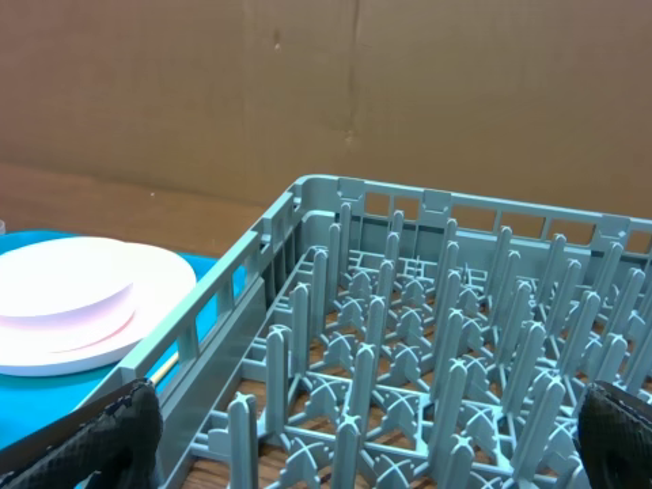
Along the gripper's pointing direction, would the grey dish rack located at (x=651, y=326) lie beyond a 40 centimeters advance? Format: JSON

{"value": false}

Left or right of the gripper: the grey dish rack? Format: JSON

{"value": "right"}

